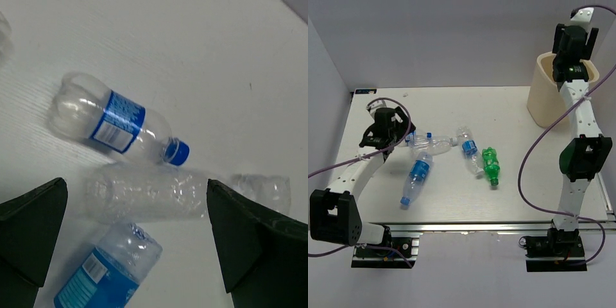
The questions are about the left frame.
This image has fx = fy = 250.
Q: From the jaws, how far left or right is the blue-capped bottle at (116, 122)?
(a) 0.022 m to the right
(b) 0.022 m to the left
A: (b)
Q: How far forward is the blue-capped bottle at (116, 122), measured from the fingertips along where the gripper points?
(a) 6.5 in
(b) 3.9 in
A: (b)
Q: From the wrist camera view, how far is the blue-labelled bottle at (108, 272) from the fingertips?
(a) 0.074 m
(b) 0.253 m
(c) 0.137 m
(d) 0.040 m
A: (c)
